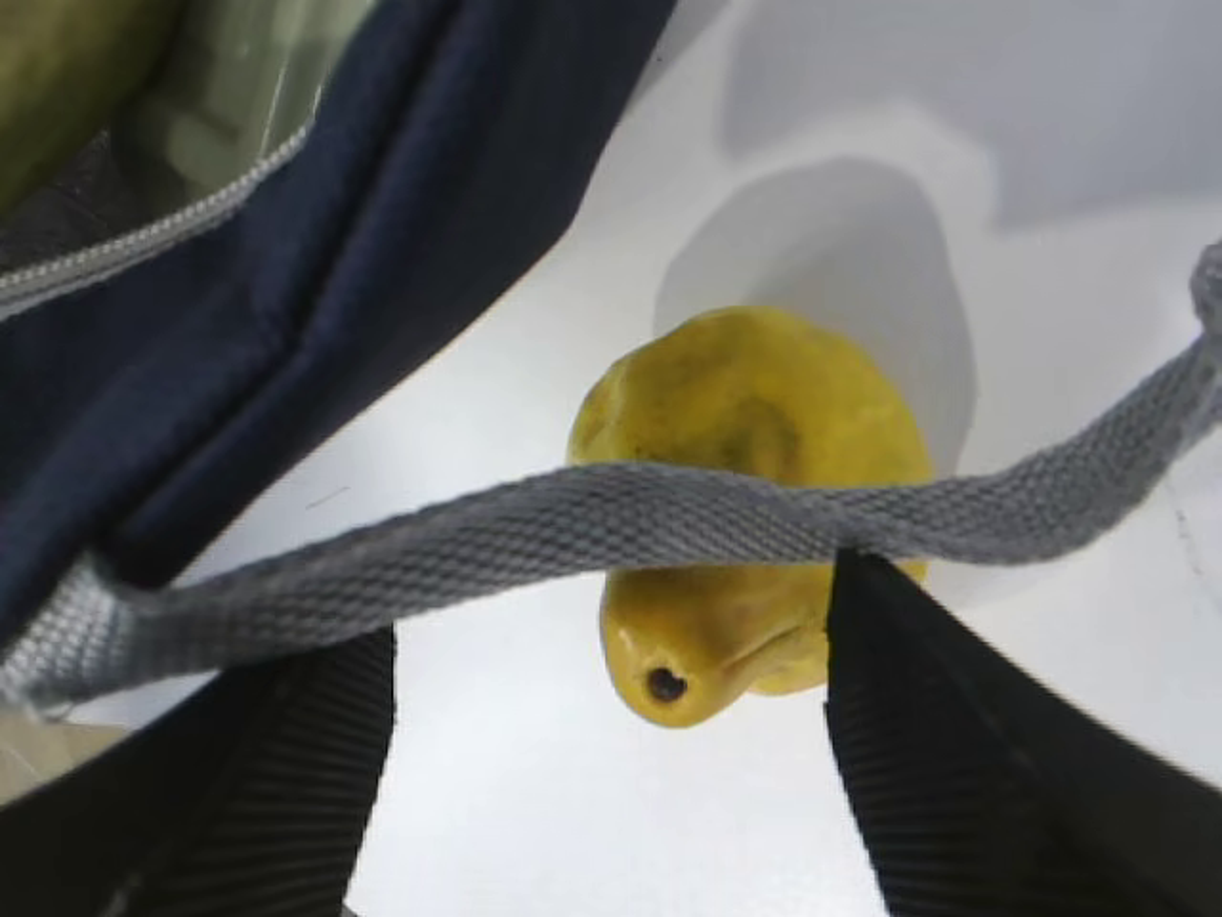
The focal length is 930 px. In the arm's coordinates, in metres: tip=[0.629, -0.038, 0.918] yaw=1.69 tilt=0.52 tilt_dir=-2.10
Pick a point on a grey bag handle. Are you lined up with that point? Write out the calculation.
Grey bag handle: pixel (631, 526)
Going straight down, the gripper lands at: (650, 586)
Offset right in the picture ≈ 0.007 m (measured in the arm's xy plane; from this camera angle, the point appears left of the landing spot)
Offset up in the picture ≈ 0.015 m
Picture right, in the arm's axes = (cos(yaw), sin(yaw)) = (cos(1.69), sin(1.69)) = (-0.119, 0.993)
Picture up, in the arm's axes = (-sin(yaw), cos(yaw)) = (-0.993, -0.119)
Move = offset right × picture right + offset up × picture up = 0.007 × (-0.119, 0.993) + 0.015 × (-0.993, -0.119) = (-0.016, 0.005) m
New position = tip + move = (0.629, -0.038) + (-0.016, 0.005) = (0.613, -0.033) m
Distance to move = √((-0.016)² + 0.005²) = 0.017 m
Lined up (within 0.02 m)? 0.017 < 0.02, so yes
